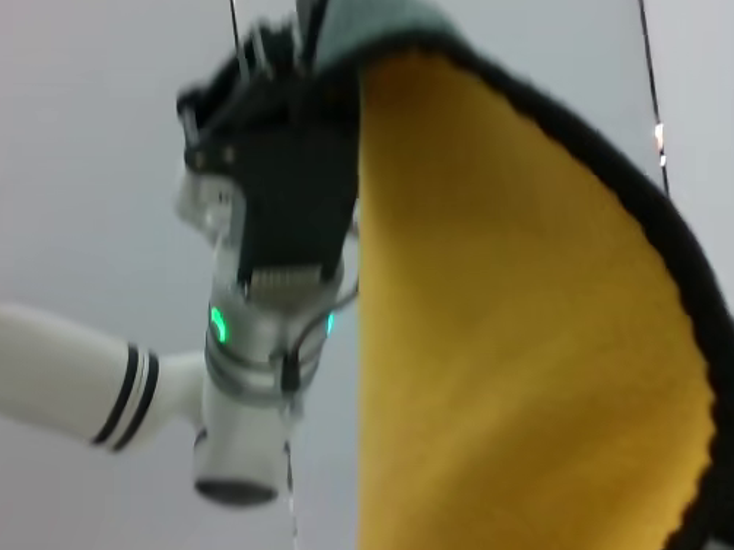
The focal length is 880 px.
<question>What depth does the camera see the spot at pixel (104, 22) at?</question>
<answer>78.9 cm</answer>
<question>If you measured straight from the spot at pixel (2, 223) to the spot at pixel (104, 22) with a ruler, what would you get?</question>
<answer>19.5 cm</answer>
<question>does the camera sit more than 60 cm from the spot at pixel (158, 104)
Answer yes or no.</question>
<answer>yes</answer>
<question>How far away from the viewer does the spot at pixel (2, 223) sit?</question>
<answer>76.1 cm</answer>
<question>Depth of the spot at pixel (674, 32) from the viewer?</question>
<answer>85.4 cm</answer>
<question>what depth is the spot at pixel (107, 264) at</question>
<answer>77.4 cm</answer>
<question>Give me the range from the camera to the spot at pixel (143, 191).</question>
<answer>78.5 cm</answer>
<question>Give the depth of the spot at pixel (28, 272) relative to the camera.</question>
<answer>76.3 cm</answer>
